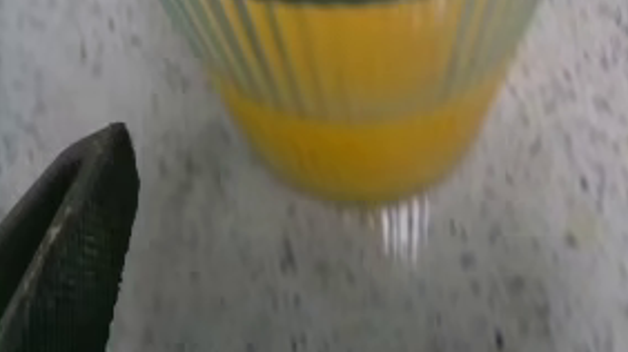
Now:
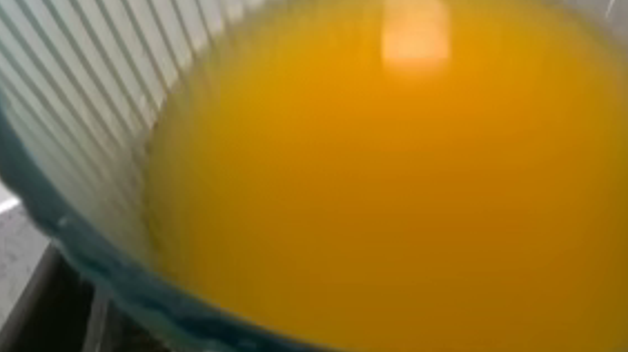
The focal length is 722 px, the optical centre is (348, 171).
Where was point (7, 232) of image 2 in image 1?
out of view
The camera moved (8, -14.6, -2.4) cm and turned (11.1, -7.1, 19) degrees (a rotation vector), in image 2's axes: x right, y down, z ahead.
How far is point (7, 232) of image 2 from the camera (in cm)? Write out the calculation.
Same point in image 1: out of view, so can't triangulate
Depth by eye ≈ 35.1 cm
